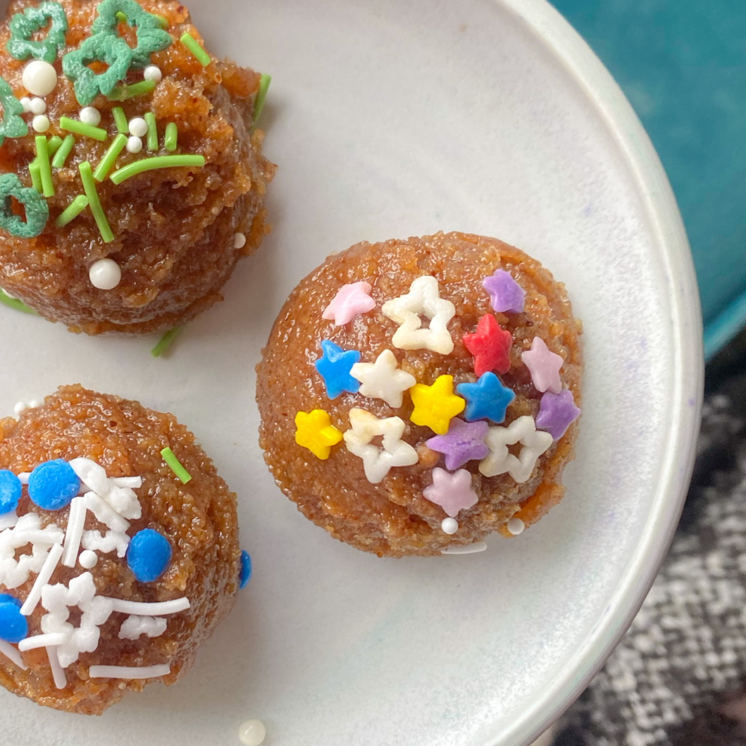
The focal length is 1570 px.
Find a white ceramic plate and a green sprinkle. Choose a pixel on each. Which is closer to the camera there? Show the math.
White ceramic plate: pixel (358, 165), depth ~ 28.5 cm
Green sprinkle: pixel (156, 166), depth ~ 25.2 cm
Comparison: 25.2 < 28.5
Answer: green sprinkle
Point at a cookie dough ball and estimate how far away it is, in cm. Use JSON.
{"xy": [106, 162], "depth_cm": 25.0}
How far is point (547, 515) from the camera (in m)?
0.274
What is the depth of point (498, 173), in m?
0.281
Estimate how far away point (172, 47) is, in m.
0.260
